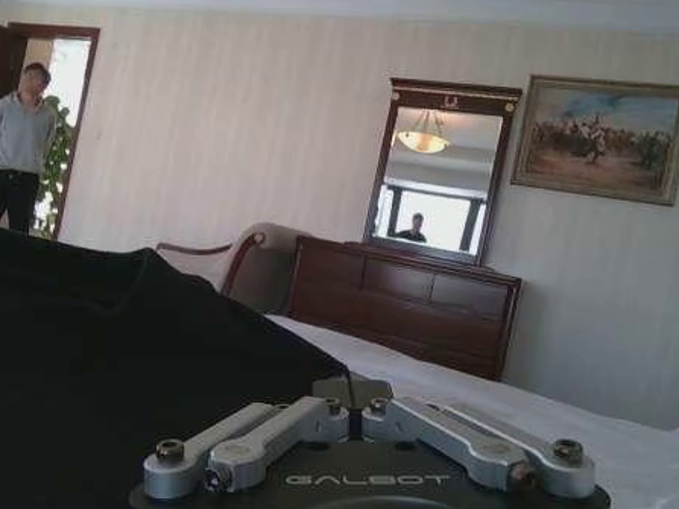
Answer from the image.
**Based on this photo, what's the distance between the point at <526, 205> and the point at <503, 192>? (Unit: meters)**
Roughly 0.144 meters in a straight line.

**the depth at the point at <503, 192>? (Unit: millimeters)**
Depth: 3314 millimeters.

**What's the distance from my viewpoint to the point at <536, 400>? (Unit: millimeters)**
About 1268 millimeters from the camera.

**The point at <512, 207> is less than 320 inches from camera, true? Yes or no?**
yes

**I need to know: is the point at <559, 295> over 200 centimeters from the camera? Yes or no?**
yes

